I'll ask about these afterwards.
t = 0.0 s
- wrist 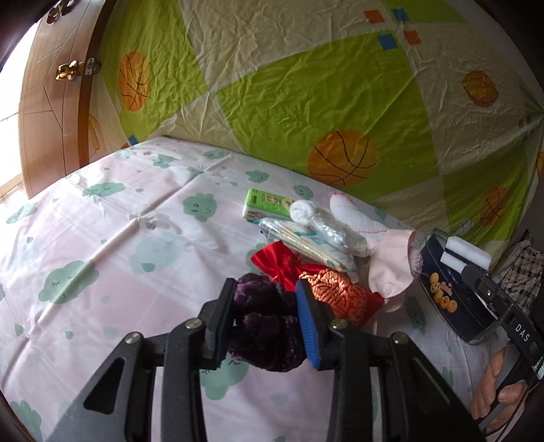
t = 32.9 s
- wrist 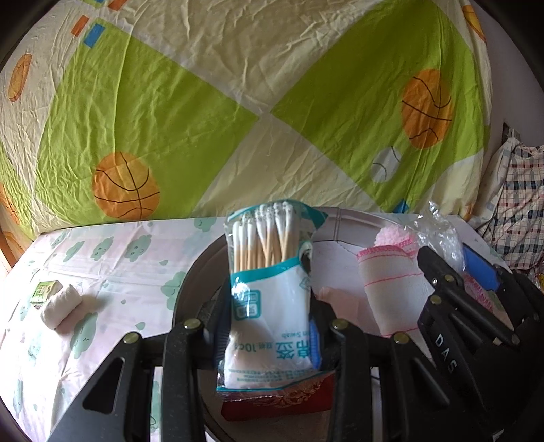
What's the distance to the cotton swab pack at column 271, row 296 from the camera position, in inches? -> 3.7 in.
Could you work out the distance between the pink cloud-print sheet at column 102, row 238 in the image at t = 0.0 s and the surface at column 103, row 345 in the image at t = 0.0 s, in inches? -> 4.5 in.
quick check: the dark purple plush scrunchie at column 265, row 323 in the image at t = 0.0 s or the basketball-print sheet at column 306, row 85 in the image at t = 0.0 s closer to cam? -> The dark purple plush scrunchie.
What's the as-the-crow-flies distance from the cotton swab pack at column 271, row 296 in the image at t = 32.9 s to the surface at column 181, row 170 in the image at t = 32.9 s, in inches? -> 10.7 in.
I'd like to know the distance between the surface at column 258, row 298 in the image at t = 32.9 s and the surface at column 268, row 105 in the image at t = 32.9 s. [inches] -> 9.9 in.
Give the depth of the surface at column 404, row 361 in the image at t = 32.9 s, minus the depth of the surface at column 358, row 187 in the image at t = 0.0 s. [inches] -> -15.8 in.
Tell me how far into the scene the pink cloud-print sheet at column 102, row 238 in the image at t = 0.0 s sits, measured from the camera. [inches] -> 6.6 in.
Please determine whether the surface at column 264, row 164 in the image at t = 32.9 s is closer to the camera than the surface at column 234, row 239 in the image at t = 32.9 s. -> No.
